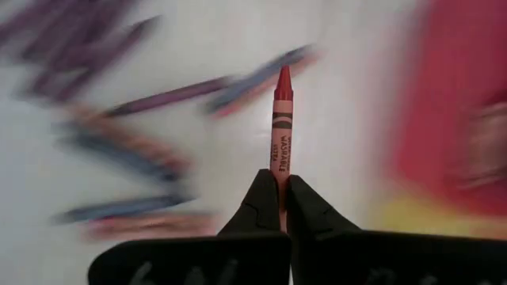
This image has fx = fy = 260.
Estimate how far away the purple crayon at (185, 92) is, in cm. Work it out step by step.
Physical size ~ 9.0 cm
Endpoints: (106, 114), (230, 80)
Size in the image = sqrt((230 - 106)**2 + (114 - 80)**2) = 129 px
Depth = focal length * physical size / size in the image = 260 * 9.0 / 129 = 18.1 cm
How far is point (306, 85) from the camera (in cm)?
20.3
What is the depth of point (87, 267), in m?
0.185
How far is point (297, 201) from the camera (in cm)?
7.9
